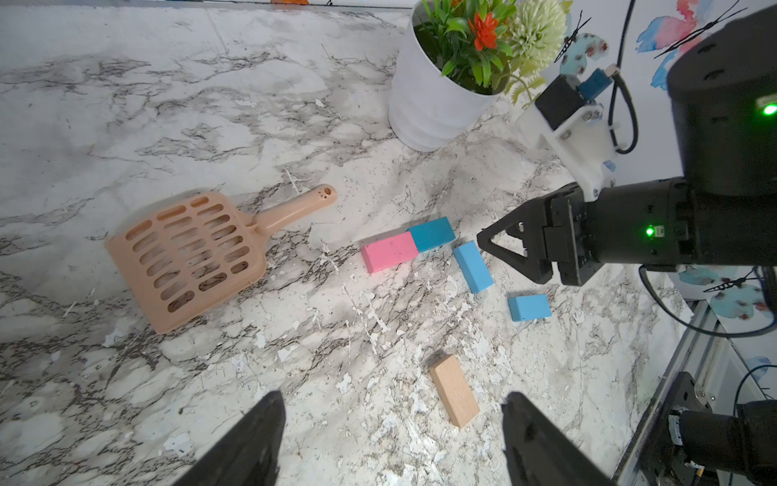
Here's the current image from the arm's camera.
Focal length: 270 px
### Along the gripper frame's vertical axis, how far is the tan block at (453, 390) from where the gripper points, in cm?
down 16.0 centimetres

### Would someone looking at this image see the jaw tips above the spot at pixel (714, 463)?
yep

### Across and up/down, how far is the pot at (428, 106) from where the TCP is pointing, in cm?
right 4.1 centimetres; up 8.3 centimetres

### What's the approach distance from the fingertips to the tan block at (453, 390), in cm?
approximately 12.5 centimetres

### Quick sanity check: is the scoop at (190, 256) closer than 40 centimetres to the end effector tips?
yep

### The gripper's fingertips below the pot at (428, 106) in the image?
yep

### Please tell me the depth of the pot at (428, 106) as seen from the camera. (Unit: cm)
approximately 30.3 centimetres

